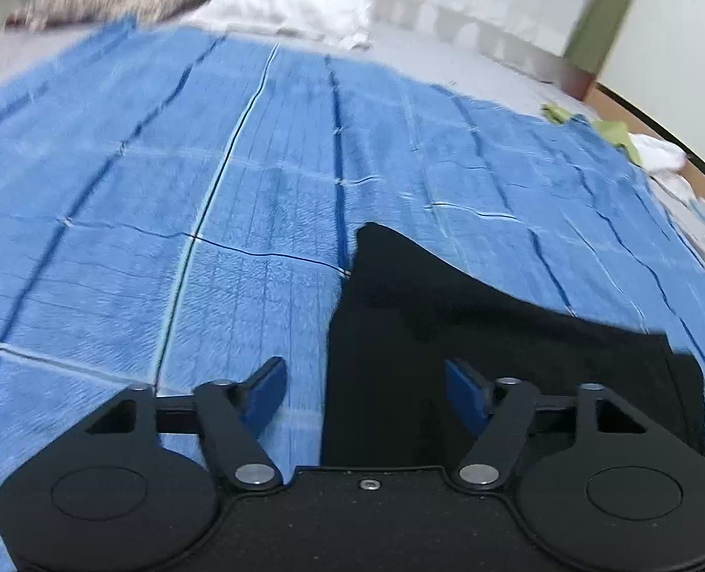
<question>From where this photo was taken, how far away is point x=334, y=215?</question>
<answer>That's 29.9 centimetres.</answer>
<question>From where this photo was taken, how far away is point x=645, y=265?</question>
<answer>That's 39.7 centimetres.</answer>
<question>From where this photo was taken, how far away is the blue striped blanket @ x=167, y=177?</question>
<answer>That's 28.0 centimetres.</answer>
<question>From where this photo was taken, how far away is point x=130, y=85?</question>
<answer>That's 37.9 centimetres.</answer>
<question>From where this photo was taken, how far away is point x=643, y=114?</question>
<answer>That's 98.8 centimetres.</answer>
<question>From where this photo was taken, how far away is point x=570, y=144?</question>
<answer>That's 62.9 centimetres.</answer>
